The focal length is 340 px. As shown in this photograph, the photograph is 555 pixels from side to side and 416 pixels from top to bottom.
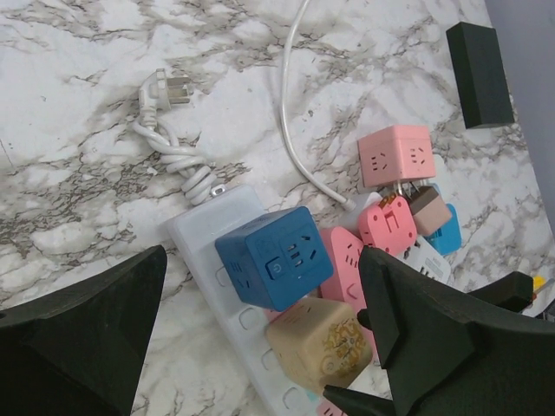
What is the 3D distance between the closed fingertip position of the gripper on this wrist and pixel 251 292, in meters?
0.112

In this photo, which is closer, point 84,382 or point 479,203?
point 84,382

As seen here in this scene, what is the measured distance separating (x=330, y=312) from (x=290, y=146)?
17.7 cm

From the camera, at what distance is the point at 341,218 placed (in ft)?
1.254

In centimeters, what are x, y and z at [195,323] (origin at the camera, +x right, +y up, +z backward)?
(-7.3, -9.6, -29.3)

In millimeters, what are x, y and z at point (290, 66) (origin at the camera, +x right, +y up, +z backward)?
(11, 161, -373)

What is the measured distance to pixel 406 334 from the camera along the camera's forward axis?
10.0cm

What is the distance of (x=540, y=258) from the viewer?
59.6 cm

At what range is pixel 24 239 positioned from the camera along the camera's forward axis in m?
0.241

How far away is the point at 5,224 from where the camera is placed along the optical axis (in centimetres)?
23.7

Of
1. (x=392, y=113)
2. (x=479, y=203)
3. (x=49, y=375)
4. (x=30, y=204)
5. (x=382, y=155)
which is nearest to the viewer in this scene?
(x=49, y=375)

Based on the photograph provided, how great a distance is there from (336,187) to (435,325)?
310 millimetres

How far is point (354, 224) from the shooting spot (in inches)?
14.32

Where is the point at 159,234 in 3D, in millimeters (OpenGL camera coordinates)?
(-102, -19, -286)

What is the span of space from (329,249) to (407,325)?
235 millimetres

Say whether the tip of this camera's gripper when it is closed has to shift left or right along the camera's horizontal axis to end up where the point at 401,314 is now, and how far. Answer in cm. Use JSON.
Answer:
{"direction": "right", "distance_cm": 4.4}

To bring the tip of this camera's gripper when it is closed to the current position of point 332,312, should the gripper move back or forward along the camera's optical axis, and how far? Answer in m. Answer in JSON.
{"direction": "forward", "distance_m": 0.113}

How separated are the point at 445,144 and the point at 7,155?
50.8 cm

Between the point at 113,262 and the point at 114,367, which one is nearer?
the point at 114,367

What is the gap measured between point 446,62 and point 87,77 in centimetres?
49.5

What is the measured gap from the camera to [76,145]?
0.863 feet

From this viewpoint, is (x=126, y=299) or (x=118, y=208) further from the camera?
(x=118, y=208)

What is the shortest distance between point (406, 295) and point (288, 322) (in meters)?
0.190

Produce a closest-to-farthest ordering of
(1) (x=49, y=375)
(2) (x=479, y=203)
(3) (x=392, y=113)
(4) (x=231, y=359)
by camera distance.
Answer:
1. (1) (x=49, y=375)
2. (4) (x=231, y=359)
3. (3) (x=392, y=113)
4. (2) (x=479, y=203)

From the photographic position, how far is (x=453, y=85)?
1.710 feet

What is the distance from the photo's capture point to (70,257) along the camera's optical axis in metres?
0.253

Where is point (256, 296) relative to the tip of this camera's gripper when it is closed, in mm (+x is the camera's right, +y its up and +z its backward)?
(-11, -43, -99)
